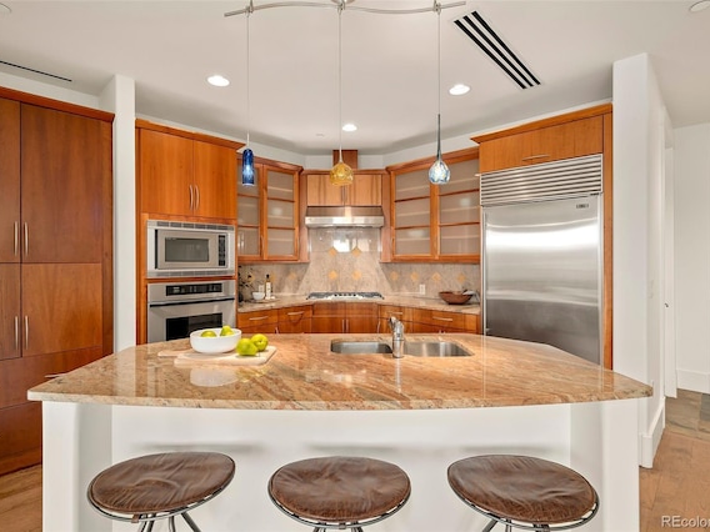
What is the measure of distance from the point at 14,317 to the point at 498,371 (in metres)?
2.81

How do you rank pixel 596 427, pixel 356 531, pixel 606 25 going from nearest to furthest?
pixel 356 531 → pixel 596 427 → pixel 606 25

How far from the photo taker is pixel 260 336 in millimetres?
1936

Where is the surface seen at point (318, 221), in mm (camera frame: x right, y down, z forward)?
(-403, -480, 4627)

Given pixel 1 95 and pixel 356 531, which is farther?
pixel 1 95

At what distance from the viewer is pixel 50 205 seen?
2.73 meters

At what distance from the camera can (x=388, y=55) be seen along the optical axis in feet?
8.70

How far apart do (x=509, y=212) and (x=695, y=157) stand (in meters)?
2.32

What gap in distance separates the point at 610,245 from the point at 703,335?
2338 millimetres

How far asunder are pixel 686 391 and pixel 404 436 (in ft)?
13.6

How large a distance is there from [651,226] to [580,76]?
113 centimetres

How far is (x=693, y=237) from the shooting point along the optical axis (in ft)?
14.2

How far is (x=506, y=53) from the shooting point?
2652 millimetres

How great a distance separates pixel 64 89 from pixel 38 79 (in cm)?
18

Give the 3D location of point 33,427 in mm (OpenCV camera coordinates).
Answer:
(-2055, 1033, 2672)

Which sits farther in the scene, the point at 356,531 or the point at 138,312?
the point at 138,312

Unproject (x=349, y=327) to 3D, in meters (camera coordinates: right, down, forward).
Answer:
(-0.06, 0.65, 4.50)

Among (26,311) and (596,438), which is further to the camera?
(26,311)

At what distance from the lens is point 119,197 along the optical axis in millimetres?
3002

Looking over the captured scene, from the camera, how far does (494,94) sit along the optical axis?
130 inches

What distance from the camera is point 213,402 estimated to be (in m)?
1.31

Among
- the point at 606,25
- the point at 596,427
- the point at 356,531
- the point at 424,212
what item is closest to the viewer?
the point at 356,531

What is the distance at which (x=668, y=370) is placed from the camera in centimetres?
426
